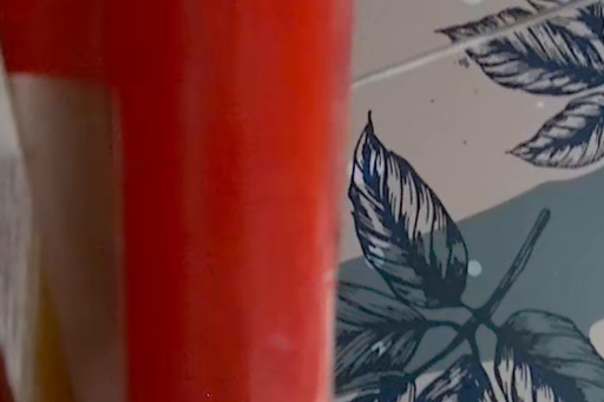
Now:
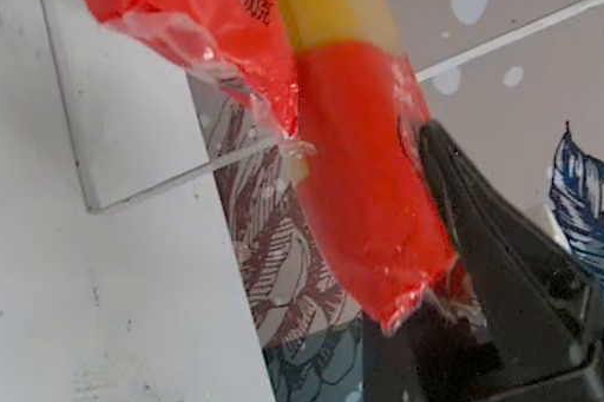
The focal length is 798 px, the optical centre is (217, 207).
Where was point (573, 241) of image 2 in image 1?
[372, 246]
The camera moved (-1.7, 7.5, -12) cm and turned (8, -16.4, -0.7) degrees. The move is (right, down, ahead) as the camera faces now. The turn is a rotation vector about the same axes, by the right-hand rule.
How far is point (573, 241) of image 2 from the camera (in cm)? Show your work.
Same point in image 1: (372, 246)
Lens distortion: small
Corrected for the turn = (372, 246) rotated by (-8, 16.4, 0.7) degrees = (635, 374)
Disparity in y = 374 - 241 = 133 px
Pixels from centre = 374 - 207 = 167 px
Depth = (focal length × move down - pixels from centre × move ahead) / disparity = (798 × 7.5 - 167 × (-12)) / 133 = (5985 - (-2004)) / 133 = 7989 / 133 = 60.1 cm
